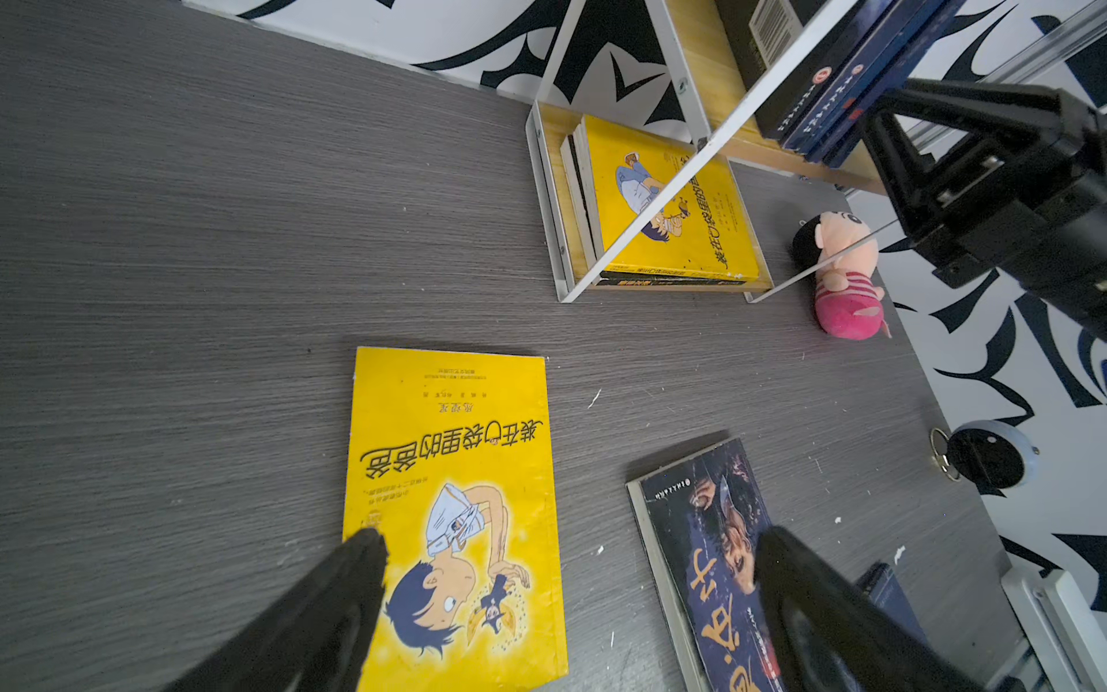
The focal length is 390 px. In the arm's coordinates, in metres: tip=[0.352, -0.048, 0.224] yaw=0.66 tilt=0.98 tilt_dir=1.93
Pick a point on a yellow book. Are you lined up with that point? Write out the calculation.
Yellow book: at (456, 509)
Where the gripper would land if lowered straight down: (439, 541)
Error right in the image: about 0.009 m
Error up in the image: about 0.018 m
Image right, in the arm's axes = (cos(yaw), sin(yaw)) = (cos(0.66), sin(0.66)) = (0.790, 0.613)
Image up, in the arm's axes = (-sin(yaw), cos(yaw)) = (-0.613, 0.790)
Move = error right * image right + error up * image up = 0.009 * (0.790, 0.613) + 0.018 * (-0.613, 0.790) = (-0.004, 0.020) m
Goal = tip + move = (0.352, -0.048) + (-0.004, 0.020) = (0.348, -0.028) m
Length of the move = sqrt((-0.004)^2 + 0.020^2) = 0.02040 m
Lined up (within 0.02 m)? 0.02040 >= 0.02, so no
